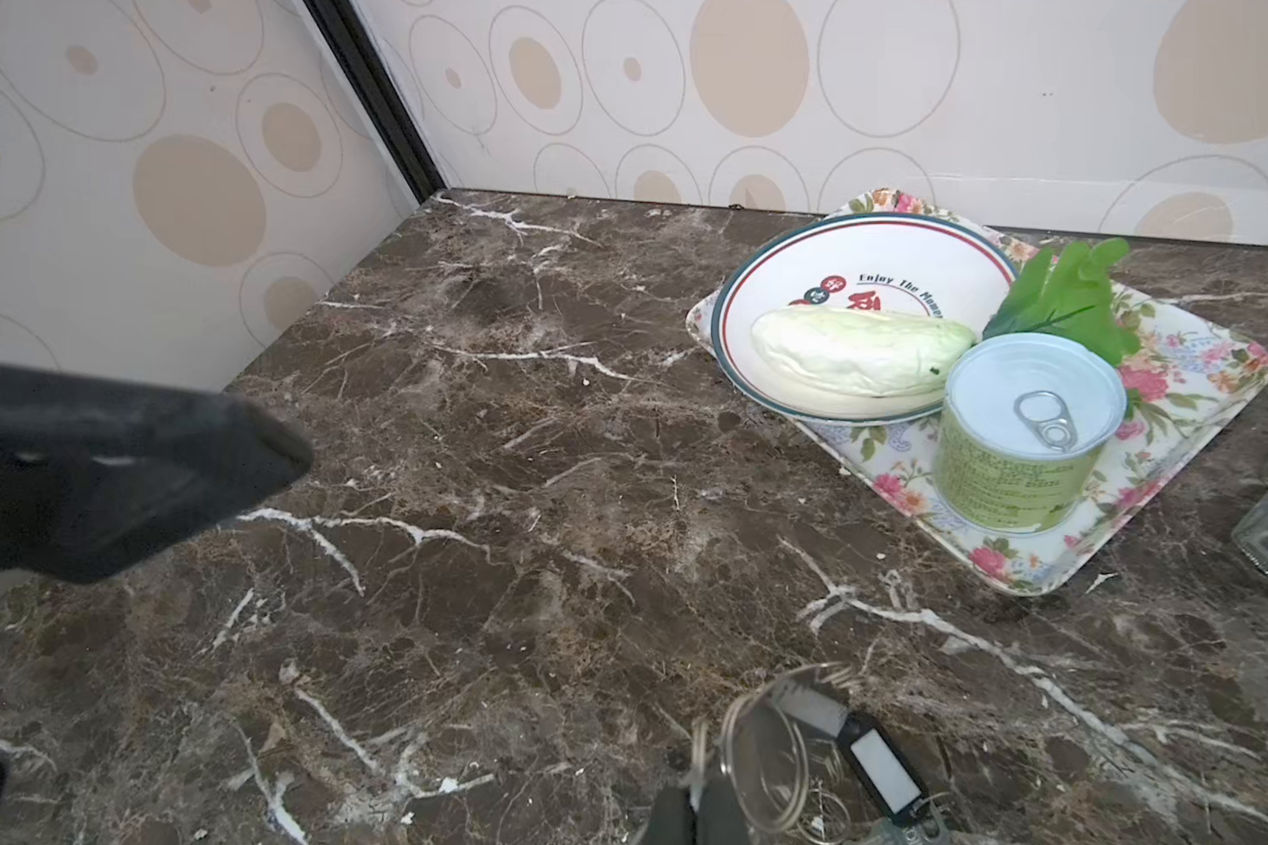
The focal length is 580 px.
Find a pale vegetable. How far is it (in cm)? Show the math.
Pixel: (845, 352)
Endpoints: (858, 395), (865, 311)
Size in pixels = sqrt((865 - 858)^2 + (395 - 311)^2) = 84 px
Actual size ≈ 4.6 cm
Depth = focal length * actual size / size in pixels = 580 * 4.6 / 84 = 31.8 cm
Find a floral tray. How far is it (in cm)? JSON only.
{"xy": [1196, 373], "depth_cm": 33.2}
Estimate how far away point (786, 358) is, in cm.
35.7
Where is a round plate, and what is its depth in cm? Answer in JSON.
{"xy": [868, 262], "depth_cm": 43.1}
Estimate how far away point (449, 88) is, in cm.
62.0
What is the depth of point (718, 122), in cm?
52.2
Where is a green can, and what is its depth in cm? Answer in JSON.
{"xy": [1012, 463], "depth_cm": 26.2}
